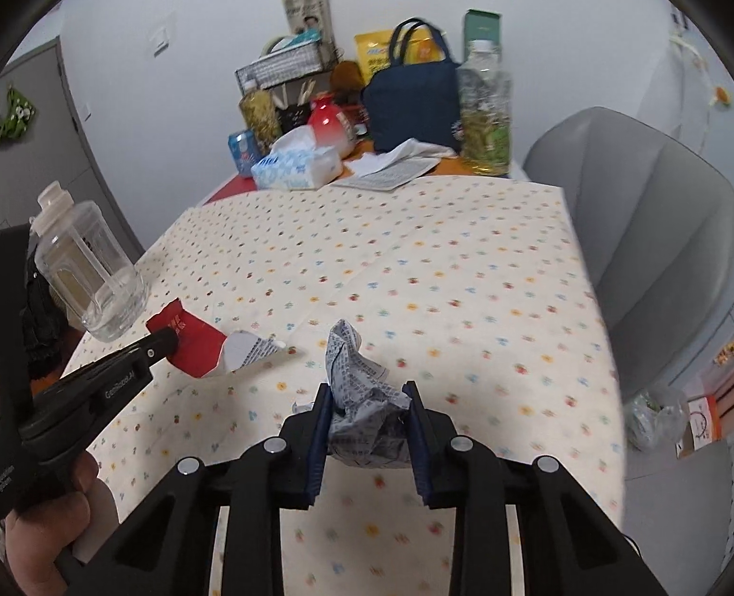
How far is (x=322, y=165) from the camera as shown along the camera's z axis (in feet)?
1.429

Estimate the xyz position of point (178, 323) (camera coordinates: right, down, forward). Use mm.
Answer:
(-143, 17, 188)

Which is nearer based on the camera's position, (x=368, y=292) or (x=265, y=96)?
(x=368, y=292)

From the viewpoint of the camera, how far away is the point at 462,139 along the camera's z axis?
0.426m

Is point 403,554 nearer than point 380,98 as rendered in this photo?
Yes

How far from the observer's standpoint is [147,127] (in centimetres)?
81.7

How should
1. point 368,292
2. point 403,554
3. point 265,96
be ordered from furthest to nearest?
point 265,96 → point 368,292 → point 403,554

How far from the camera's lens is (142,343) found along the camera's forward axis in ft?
0.477

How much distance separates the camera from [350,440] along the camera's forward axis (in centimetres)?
9.8

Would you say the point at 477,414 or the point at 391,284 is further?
the point at 391,284

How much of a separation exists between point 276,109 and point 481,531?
0.825m

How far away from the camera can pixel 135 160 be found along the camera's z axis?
938 mm

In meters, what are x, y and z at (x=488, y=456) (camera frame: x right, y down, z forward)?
(0.033, 0.042, 0.065)

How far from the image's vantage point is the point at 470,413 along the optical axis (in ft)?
0.565

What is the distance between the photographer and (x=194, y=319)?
200 mm

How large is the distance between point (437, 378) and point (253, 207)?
0.403 meters

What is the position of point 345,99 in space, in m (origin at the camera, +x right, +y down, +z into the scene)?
(-0.056, -0.548, 0.669)

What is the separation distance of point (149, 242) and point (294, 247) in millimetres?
1549

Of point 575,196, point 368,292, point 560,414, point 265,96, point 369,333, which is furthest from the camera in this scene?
point 265,96

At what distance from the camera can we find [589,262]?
459mm

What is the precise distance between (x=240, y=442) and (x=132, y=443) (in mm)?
129

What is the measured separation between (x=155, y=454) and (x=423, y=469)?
9.25 inches

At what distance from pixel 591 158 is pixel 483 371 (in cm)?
51.7
